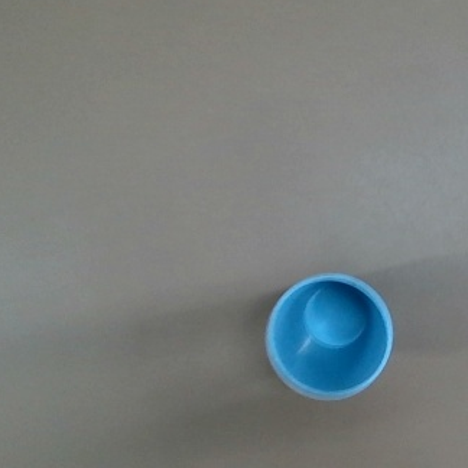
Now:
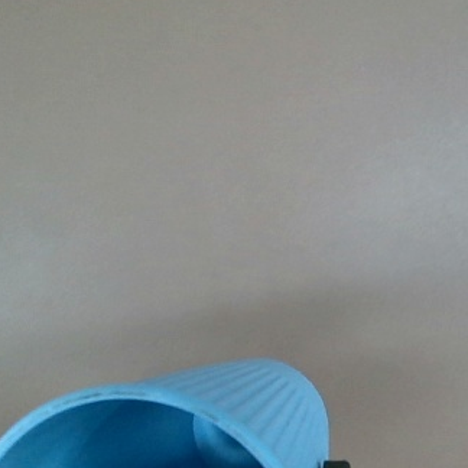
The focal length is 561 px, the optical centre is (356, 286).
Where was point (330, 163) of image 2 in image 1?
[241, 202]
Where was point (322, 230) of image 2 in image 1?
[235, 267]
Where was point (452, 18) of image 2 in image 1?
[359, 57]
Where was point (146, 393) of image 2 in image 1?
moved
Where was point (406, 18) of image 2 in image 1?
[313, 57]
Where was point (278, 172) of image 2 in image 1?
[189, 211]
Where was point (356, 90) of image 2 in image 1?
[265, 129]
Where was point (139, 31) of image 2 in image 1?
[46, 70]
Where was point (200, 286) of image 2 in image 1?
[114, 324]
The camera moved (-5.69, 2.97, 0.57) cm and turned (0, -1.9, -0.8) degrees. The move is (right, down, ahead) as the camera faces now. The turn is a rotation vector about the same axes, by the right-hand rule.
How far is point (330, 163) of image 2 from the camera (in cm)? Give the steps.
Same point in image 1: (241, 202)
Lens distortion: small
Without the rotation = (241, 202) rotated by (0, 1.9, 0.8) degrees = (261, 201)
Parallax in x = 261 − 330 = -69 px
Pixels from centre = 261 − 356 = -95 px
Depth = (focal length × move right − pixels from centre × move ahead) / parallax = (561 × (-5.69) − (-95) × 0.57) / (-69) = (-3192.09 − (-54.15)) / (-69) = -3137.94 / (-69) = 45.5 cm
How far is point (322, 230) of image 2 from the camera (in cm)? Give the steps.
Same point in image 1: (235, 267)
Lens distortion: small
Without the rotation = (235, 267) rotated by (0, 1.9, 0.8) degrees = (255, 266)
Parallax in x = 255 − 322 = -67 px
Pixels from centre = 255 − 356 = -101 px
Depth = (focal length × move right − pixels from centre × move ahead) / parallax = (561 × (-5.69) − (-101) × 0.57) / (-67) = (-3192.09 − (-57.57)) / (-67) = -3134.52 / (-67) = 46.8 cm
